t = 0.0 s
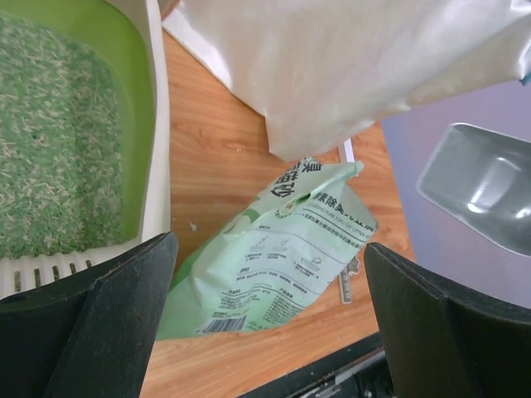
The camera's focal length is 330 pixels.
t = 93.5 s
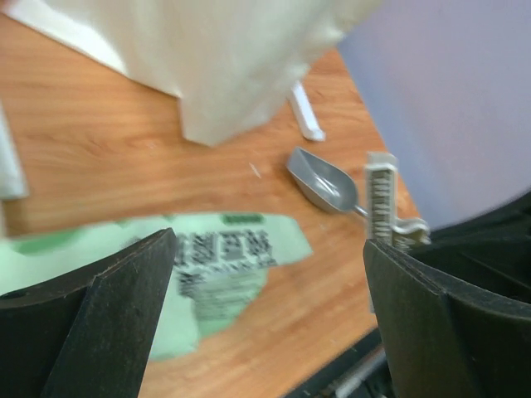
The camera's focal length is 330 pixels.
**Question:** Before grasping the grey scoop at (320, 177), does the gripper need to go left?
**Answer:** No.

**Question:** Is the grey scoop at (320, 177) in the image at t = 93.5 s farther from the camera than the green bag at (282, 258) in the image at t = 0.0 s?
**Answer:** Yes.

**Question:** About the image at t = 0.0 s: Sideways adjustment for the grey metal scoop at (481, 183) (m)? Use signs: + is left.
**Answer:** -0.162

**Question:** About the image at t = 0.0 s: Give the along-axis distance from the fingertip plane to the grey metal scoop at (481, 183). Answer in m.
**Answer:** 0.092

